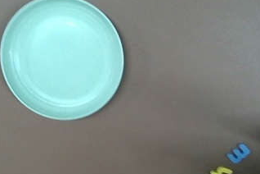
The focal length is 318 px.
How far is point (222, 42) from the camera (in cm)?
52.7
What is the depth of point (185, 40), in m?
0.527
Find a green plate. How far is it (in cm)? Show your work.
Pixel: (63, 57)
Opposite edges: (0, 57), (123, 57)
Apparent size = 123 - 0 = 123 px
Physical size ≈ 20.0 cm
Distance from the camera = focal length · physical size / apparent size = 318 · 20.0 / 123 = 51.7 cm
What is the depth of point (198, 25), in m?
0.520
